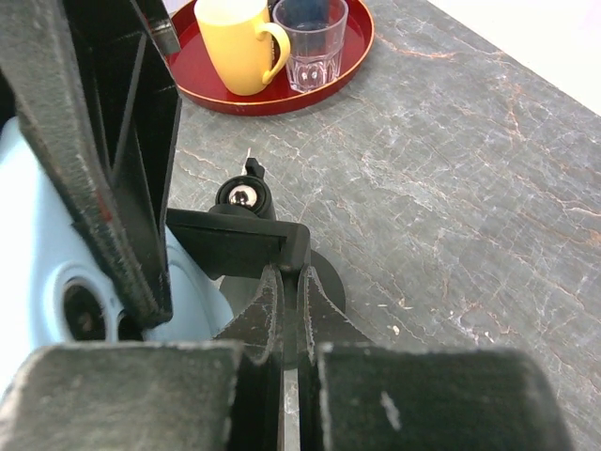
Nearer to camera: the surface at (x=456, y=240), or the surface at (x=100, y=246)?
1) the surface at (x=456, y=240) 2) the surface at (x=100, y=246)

2

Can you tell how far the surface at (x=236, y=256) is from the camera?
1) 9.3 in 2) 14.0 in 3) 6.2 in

3

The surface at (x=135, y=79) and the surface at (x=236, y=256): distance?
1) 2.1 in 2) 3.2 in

2

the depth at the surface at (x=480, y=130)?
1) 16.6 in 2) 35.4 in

1

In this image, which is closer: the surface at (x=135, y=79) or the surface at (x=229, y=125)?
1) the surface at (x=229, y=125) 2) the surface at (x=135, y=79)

2

